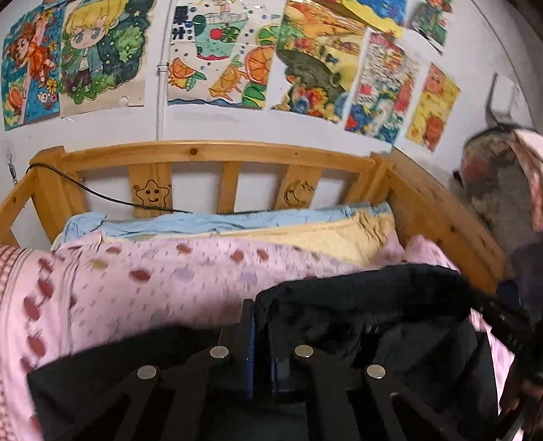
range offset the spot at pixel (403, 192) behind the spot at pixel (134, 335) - 21.8 inches
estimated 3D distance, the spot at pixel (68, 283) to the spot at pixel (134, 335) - 2.8 inches
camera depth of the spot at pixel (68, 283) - 5.0 inches
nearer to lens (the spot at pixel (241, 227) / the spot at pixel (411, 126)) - the spot at pixel (241, 227)
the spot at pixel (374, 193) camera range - 31.3 inches
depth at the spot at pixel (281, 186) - 28.1 inches
